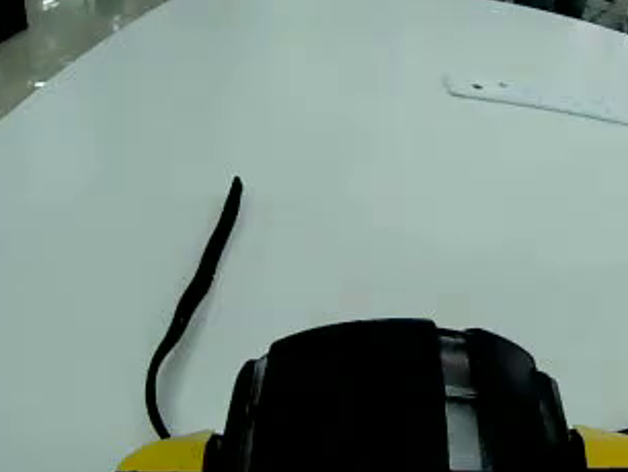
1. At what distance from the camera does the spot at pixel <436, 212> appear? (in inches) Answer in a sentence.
The spot at pixel <436, 212> sits 9.7 in from the camera.
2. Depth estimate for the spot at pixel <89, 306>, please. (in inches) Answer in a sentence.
The camera is separated from the spot at pixel <89, 306> by 7.7 in.
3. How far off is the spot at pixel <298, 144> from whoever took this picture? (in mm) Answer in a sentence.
From the viewpoint of this photo, the spot at pixel <298, 144> is 300 mm away.
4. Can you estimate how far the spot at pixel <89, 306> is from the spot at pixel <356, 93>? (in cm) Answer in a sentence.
The actual distance between the spot at pixel <356, 93> and the spot at pixel <89, 306> is close to 27.7 cm.
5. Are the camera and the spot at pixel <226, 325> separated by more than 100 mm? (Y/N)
Y
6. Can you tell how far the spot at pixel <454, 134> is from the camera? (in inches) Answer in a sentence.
Along the camera's viewing axis, the spot at pixel <454, 134> is 12.5 in out.
